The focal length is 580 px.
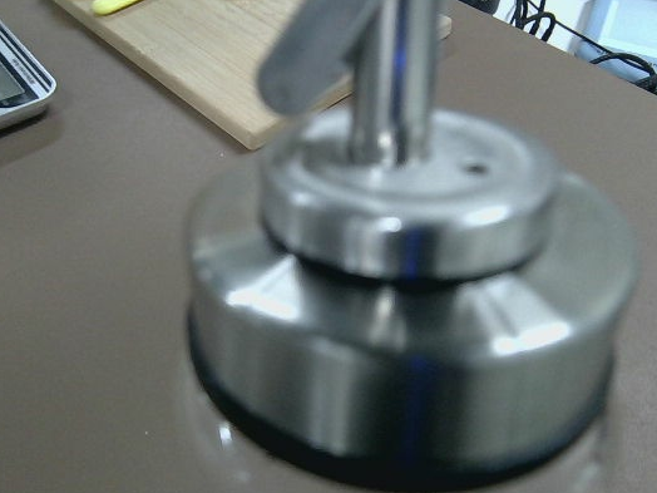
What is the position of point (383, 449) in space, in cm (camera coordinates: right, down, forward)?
(1.8, 6.9, 19.9)

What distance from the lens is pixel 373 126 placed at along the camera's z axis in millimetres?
207

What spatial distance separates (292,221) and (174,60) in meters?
0.309

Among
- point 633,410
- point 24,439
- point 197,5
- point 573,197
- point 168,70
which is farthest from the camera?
point 197,5

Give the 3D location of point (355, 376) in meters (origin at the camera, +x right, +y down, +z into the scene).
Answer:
(0.009, 0.042, 0.189)

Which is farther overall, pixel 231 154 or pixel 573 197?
pixel 231 154

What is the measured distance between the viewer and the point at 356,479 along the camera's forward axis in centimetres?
20.4

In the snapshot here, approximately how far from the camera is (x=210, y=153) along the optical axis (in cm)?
41.8

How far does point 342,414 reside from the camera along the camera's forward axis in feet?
0.640

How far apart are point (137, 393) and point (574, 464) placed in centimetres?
22.0

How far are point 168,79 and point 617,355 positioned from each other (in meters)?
0.370

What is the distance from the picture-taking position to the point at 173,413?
11.49 inches

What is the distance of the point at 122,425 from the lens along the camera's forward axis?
28.6 cm

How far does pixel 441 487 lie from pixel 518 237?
0.101 metres

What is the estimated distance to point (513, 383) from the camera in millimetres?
217

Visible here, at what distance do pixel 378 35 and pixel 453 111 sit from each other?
0.919 ft

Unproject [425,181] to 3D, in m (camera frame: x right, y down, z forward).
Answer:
(0.037, -0.025, 0.222)

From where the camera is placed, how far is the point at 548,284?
0.876 feet

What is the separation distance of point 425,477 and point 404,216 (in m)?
0.092

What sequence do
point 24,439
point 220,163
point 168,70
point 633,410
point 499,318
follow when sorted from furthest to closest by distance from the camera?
point 168,70
point 220,163
point 633,410
point 24,439
point 499,318

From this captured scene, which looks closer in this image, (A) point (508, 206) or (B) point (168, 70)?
(A) point (508, 206)

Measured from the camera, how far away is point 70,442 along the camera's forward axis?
280 mm
